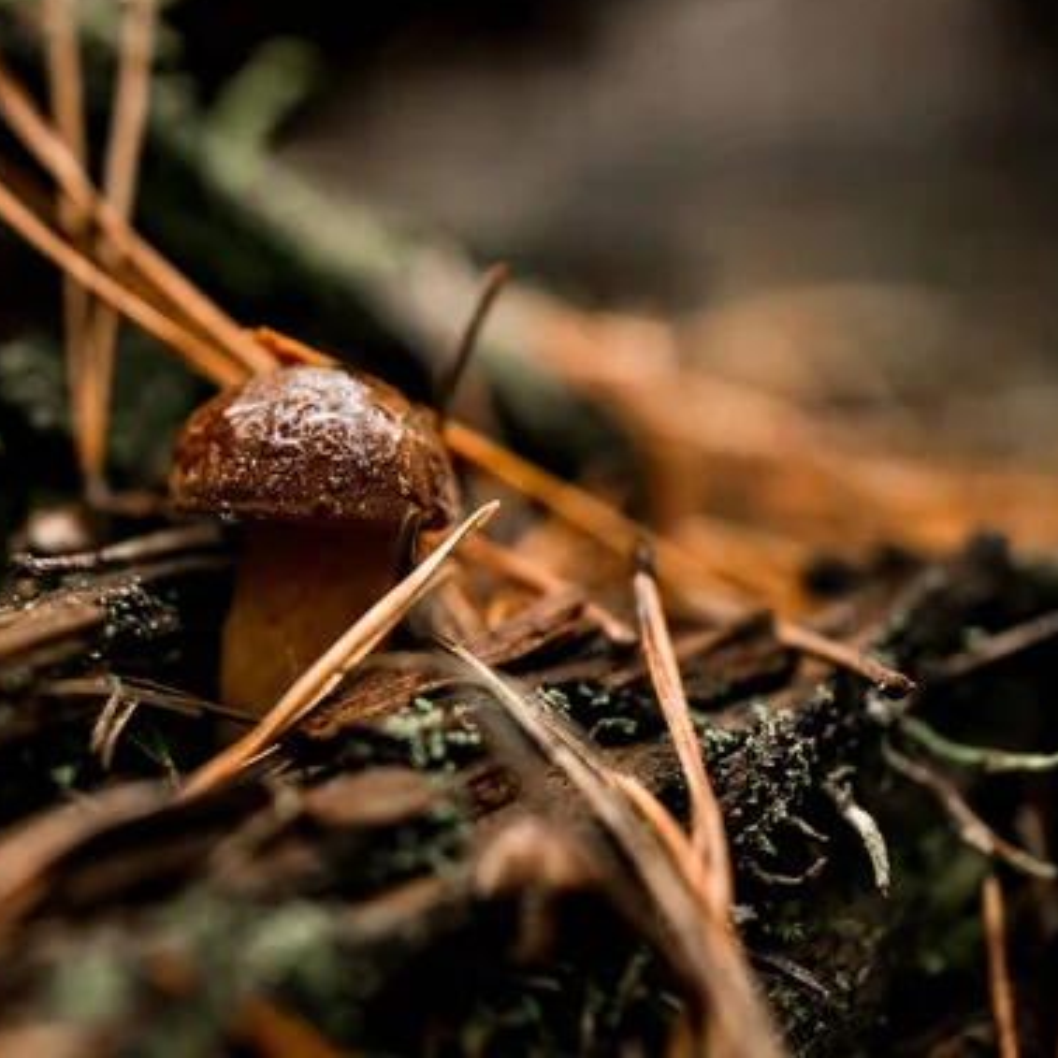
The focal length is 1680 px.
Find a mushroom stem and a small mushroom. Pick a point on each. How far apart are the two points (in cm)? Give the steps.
Mushroom stem: at (298, 601), depth ≈ 17.5 cm
Small mushroom: at (307, 509), depth ≈ 16.2 cm
Difference across the image ≈ 1.0 cm
Depth difference = 17.5 - 16.2 = 1.3 cm
Straight-line distance = sqrt(difference across the image^2 + depth difference^2) = sqrt(1.0^2 + 1.3^2) = 1.6 cm
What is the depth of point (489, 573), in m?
0.20
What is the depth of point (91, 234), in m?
0.22
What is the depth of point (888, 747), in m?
0.18
